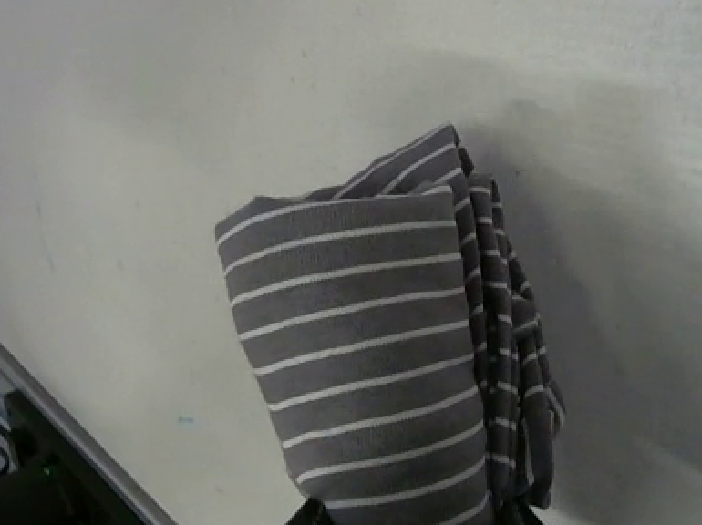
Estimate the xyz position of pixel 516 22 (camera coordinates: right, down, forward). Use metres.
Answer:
(0.034, -0.050, 0.145)

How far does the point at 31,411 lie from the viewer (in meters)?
0.50

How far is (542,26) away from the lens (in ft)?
0.46

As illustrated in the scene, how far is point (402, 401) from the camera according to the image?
120 millimetres

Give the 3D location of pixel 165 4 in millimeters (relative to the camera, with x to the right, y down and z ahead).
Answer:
(-63, -89, 251)

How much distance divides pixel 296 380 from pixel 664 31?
89 mm

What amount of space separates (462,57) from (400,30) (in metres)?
0.02

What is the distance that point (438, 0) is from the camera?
0.16 meters

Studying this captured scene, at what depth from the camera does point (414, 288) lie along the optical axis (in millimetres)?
124

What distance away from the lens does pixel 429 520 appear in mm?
116

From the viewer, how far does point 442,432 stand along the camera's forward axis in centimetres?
12.1

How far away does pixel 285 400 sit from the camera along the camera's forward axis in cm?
12.2

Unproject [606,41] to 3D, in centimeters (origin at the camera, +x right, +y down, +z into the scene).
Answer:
(4.9, -4.2, 13.1)

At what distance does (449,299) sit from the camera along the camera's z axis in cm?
12.7
